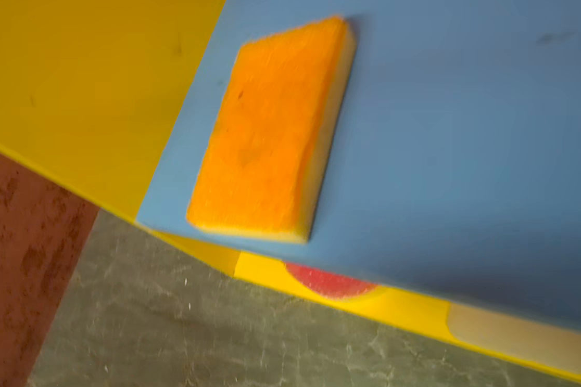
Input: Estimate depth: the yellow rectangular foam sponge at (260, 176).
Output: 7 inches
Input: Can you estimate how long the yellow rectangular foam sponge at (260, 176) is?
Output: 5 inches
